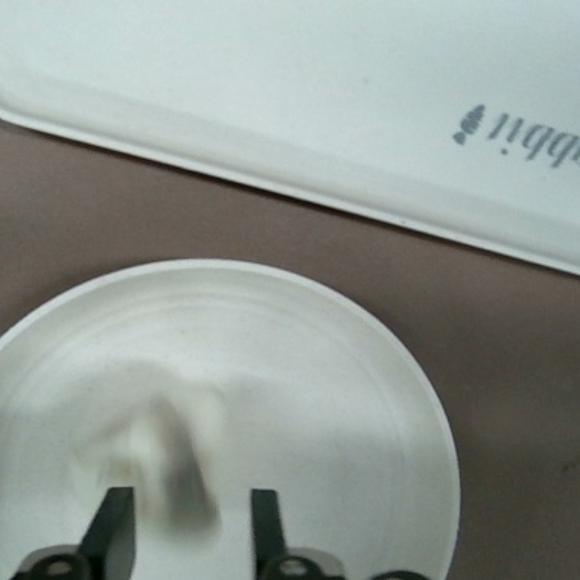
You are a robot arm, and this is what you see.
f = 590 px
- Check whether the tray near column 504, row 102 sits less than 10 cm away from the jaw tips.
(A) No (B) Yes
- (A) No
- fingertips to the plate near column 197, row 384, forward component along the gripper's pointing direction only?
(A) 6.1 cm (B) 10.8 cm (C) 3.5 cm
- (A) 6.1 cm
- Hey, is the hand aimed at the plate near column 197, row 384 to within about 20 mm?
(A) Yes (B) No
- (B) No
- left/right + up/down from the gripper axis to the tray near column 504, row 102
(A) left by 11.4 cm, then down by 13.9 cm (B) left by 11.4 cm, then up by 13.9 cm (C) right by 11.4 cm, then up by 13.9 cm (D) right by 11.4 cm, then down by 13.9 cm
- (C) right by 11.4 cm, then up by 13.9 cm
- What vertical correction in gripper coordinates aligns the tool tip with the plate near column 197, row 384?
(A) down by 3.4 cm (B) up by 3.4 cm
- (B) up by 3.4 cm
